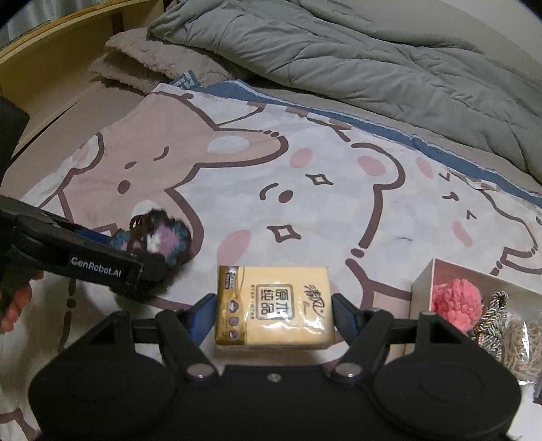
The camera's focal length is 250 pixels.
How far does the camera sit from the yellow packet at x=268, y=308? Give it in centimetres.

approximately 13.2cm

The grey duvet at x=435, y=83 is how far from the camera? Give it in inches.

approximately 18.1in

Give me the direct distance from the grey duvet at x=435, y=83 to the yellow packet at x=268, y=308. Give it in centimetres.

approximately 67.6cm

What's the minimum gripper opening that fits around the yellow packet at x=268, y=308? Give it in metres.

approximately 0.063m

